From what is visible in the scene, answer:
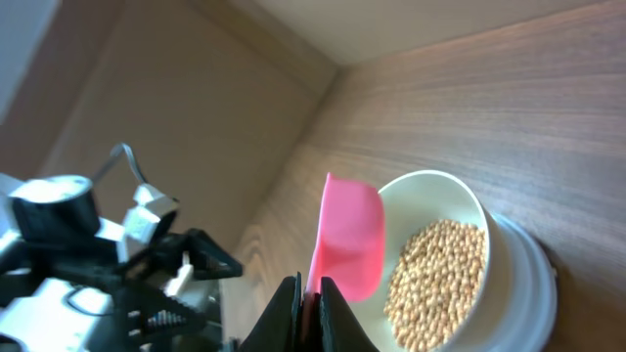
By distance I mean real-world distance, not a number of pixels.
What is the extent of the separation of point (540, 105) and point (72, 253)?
527 millimetres

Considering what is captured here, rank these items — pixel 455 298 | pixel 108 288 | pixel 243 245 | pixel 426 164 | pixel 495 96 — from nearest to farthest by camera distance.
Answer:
pixel 455 298, pixel 108 288, pixel 495 96, pixel 426 164, pixel 243 245

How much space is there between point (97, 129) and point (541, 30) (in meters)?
1.027

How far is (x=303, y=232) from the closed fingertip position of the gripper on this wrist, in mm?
591

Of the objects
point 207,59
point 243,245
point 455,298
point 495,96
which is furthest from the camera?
point 243,245

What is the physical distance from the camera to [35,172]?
88.8 centimetres

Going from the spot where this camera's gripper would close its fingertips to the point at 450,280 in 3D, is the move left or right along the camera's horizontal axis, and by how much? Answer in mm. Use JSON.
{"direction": "right", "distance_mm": 122}

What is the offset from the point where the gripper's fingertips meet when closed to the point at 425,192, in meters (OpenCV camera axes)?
(0.112, -0.019, 0.210)

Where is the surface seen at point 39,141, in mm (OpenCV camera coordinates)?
(-751, -95, 873)

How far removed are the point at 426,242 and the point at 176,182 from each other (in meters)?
0.840

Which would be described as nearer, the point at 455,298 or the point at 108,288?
the point at 455,298

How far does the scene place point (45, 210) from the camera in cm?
30.4

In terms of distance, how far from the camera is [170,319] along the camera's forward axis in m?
0.293

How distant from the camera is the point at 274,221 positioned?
860mm

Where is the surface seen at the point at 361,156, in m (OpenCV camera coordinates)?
(0.101, -0.036, 0.622)

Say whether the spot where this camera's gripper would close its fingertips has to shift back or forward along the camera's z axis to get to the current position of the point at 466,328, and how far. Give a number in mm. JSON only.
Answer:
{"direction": "forward", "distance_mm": 99}

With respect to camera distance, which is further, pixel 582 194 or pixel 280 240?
pixel 280 240

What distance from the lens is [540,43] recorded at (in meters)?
0.379

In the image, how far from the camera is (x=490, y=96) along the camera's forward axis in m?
0.408

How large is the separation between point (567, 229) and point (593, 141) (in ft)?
0.279

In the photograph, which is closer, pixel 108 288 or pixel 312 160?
pixel 108 288

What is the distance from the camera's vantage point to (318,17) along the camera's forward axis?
0.755 meters

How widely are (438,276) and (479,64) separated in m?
0.331

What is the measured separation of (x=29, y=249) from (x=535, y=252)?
1.576 ft

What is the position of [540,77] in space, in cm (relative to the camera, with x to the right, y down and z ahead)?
(26.2, -11.1, 35.7)

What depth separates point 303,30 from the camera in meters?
0.885

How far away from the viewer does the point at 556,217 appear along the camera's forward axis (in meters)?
0.275
